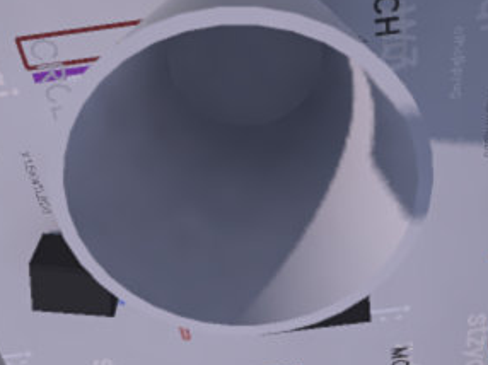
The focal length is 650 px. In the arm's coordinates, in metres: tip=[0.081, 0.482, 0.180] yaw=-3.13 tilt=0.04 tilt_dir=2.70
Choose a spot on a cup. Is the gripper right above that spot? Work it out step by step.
Cup: at (239, 159)
Going straight down, the gripper lands at: (241, 48)
Gap right in the image ≈ -0.001 m
Gap up in the image ≈ -0.028 m
Image right, in the arm's axes = (cos(yaw), sin(yaw)) = (cos(-3.13), sin(-3.13)) = (-1.000, -0.012)
Image up, in the arm's axes = (-sin(yaw), cos(yaw)) = (0.012, -1.000)
Move = gap right × image right + gap up × image up = -0.001 × (-1.000, -0.012) + (-0.028) × (0.012, -1.000) = (0.001, 0.028) m
Target = tip + move = (0.081, 0.482) + (0.001, 0.028) = (0.082, 0.510) m
Distance to move = √(0.001² + 0.028²) = 0.028 m
Lined up (within 0.02 m)? 0.028 ≥ 0.02, so no
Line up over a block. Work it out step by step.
Block: at (65, 282)
Going straight down, the gripper lands at: (241, 48)
Gap right in the image ≈ -0.061 m
Gap up in the image ≈ -0.075 m
Image right, in the arm's axes = (cos(yaw), sin(yaw)) = (cos(-3.13), sin(-3.13)) = (-1.000, -0.012)
Image up, in the arm's axes = (-sin(yaw), cos(yaw)) = (0.012, -1.000)
Move = gap right × image right + gap up × image up = -0.061 × (-1.000, -0.012) + (-0.075) × (0.012, -1.000) = (0.060, 0.076) m
Target = tip + move = (0.081, 0.482) + (0.060, 0.076) = (0.141, 0.558) m
Distance to move = √(0.060² + 0.076²) = 0.097 m
Lined up to begin with (within 0.02 m)? 0.097 ≥ 0.02, so no
